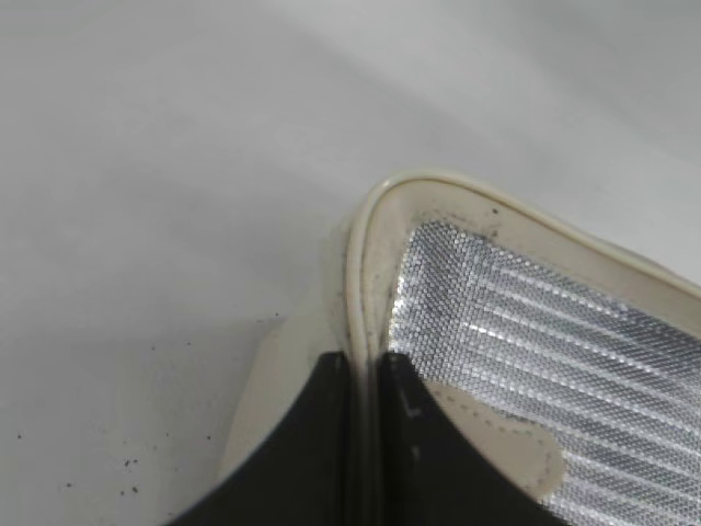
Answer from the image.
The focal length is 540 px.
Find the depth of the spot at (105, 471).
18.4 centimetres

What is the distance between the camera and the spot at (288, 231)?
21.8 centimetres

Now find how far the spot at (124, 271) is from the spot at (288, 231).
6.3 centimetres

Find the distance between the spot at (25, 406) and the camera.
18.1 centimetres

Depth estimate for the spot at (124, 271), please.
19.9 centimetres

How far does the camera sit from the spot at (69, 77)?
20.7 centimetres

Tell me if the spot at (251, 376) is farther away than the spot at (400, 158). Reply YES or NO.
NO

